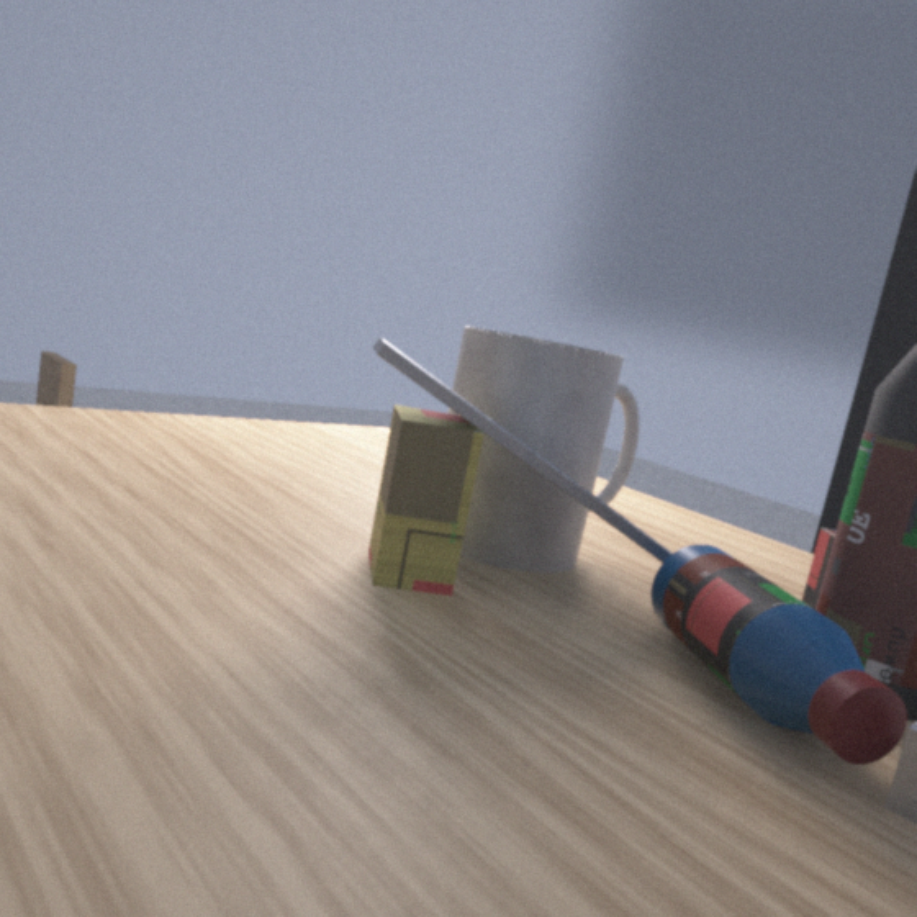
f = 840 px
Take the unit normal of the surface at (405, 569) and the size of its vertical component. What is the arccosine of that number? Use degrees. 90
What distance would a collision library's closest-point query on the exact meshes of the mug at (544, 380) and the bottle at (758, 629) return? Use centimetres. 7.9
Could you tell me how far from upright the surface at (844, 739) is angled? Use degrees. 0
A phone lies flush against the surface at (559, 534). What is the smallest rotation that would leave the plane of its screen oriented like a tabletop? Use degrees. 89
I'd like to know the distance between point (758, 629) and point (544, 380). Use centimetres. 18.4
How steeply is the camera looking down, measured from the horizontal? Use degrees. 10
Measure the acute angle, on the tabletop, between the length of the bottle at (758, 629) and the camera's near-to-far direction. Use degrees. 12
